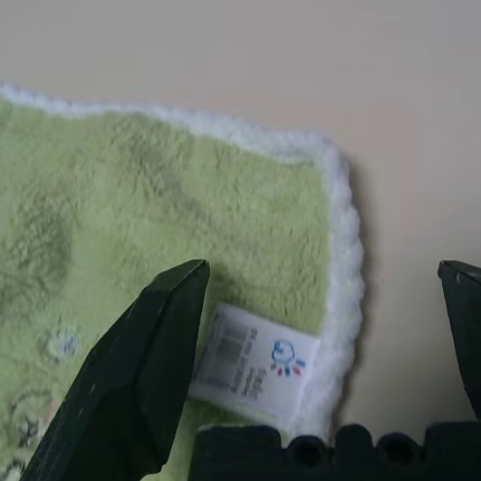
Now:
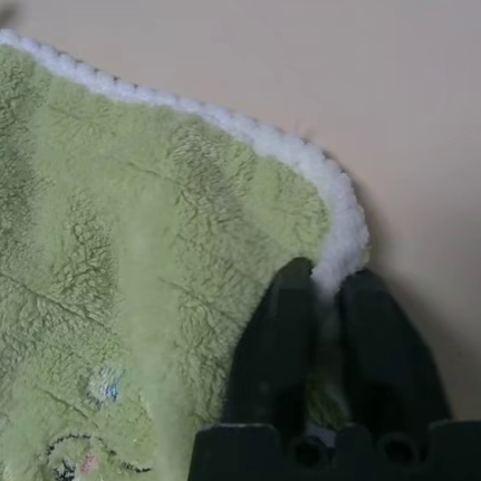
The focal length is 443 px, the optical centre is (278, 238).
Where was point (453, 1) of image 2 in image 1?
[354, 25]
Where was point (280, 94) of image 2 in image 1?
[218, 109]
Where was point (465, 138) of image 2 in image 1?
[376, 125]
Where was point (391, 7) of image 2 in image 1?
[304, 34]
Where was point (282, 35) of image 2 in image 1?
[217, 64]
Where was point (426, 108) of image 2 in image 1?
[341, 106]
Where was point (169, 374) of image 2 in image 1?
hidden
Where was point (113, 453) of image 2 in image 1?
hidden
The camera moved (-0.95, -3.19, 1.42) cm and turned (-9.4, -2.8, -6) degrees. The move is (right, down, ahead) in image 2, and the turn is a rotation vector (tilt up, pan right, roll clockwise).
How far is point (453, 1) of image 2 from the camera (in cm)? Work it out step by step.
Same point in image 1: (354, 25)
Lens distortion: small
Corrected for the turn = (354, 25) rotated by (9.4, 2.8, 6) degrees = (414, -64)
Shift in y = -64 - 1 = -65 px
Pixels from centre = -64 - 238 = -302 px
Depth = (focal length * move down - pixels from centre * move ahead) / shift = (443 * (-3.19) - (-302) * 1.42) / (-65) = (-1413.17 - (-428.84)) / (-65) = -984.33 / (-65) = 15.1 cm
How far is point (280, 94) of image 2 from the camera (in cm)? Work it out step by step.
Same point in image 1: (218, 109)
Lens distortion: small
Corrected for the turn = (218, 109) rotated by (9.4, 2.8, 6) degrees = (255, 21)
Shift in y = 21 - 94 = -73 px
Pixels from centre = 21 - 238 = -217 px
Depth = (focal length * move down - pixels from centre * move ahead) / shift = (443 * (-3.19) - (-217) * 1.42) / (-73) = (-1413.17 - (-308.14)) / (-73) = -1105.03 / (-73) = 15.1 cm
